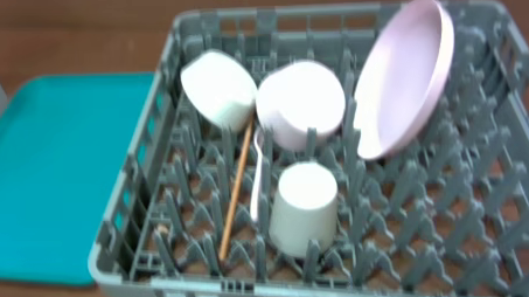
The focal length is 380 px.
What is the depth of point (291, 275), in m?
0.434
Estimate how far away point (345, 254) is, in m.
0.439
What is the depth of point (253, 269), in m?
0.434
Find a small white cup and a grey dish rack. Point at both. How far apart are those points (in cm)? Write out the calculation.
Small white cup: pixel (218, 84), depth ~ 48.8 cm
Grey dish rack: pixel (454, 258), depth ~ 41.5 cm
Offset across the image ~ 33.6 cm
Depth offset = 48.8 - 41.5 = 7.3 cm
Total distance = sqrt(offset across the image**2 + depth offset**2) = sqrt(33.6**2 + 7.3**2) = 34.4 cm
